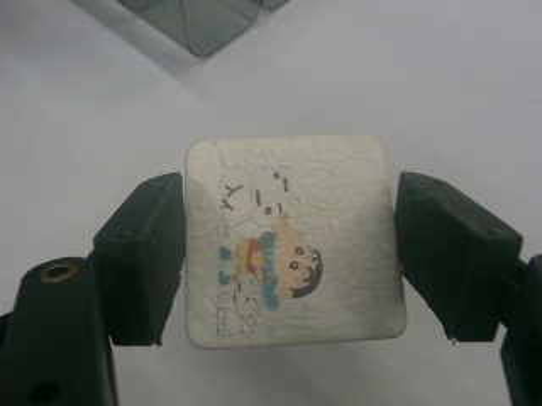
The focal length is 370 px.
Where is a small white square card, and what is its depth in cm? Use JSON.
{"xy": [292, 276], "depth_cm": 8.6}
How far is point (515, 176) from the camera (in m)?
0.190
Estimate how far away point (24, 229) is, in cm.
16.5
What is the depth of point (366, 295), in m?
0.086
